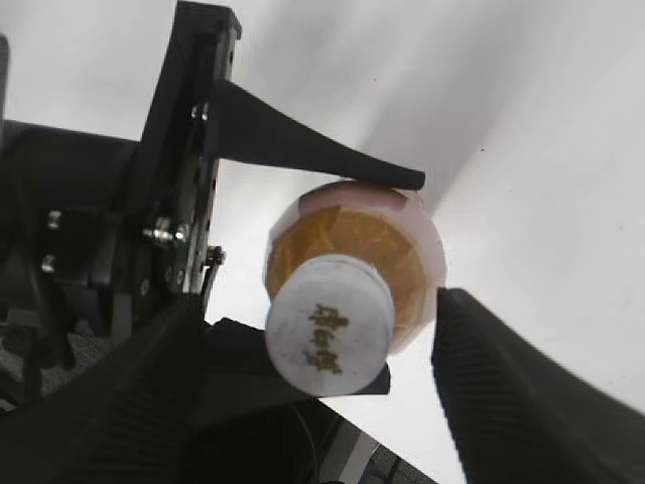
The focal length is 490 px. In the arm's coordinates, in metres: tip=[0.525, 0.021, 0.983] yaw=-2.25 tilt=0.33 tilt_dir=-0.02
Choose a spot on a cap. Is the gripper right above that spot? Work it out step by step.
Cap: at (330, 325)
Going straight down, the gripper lands at: (320, 326)
Gap right in the picture ~ 0.004 m
Gap up in the picture ~ 0.005 m
Picture right, in the arm's axes = (cos(yaw), sin(yaw)) = (cos(-2.25), sin(-2.25)) = (-0.628, -0.778)
Picture up, in the arm's axes = (-sin(yaw), cos(yaw)) = (0.778, -0.628)
Move = gap right * picture right + gap up * picture up = 0.004 * (-0.628, -0.778) + 0.005 * (0.778, -0.628) = (0.001, -0.006) m
Goal = tip + move = (0.525, 0.021) + (0.001, -0.006) = (0.526, 0.015) m
Distance to move = sqrt(0.001**2 + (-0.006)**2) = 0.006 m
Lined up (within 0.02 m)? 0.006 < 0.02, so yes
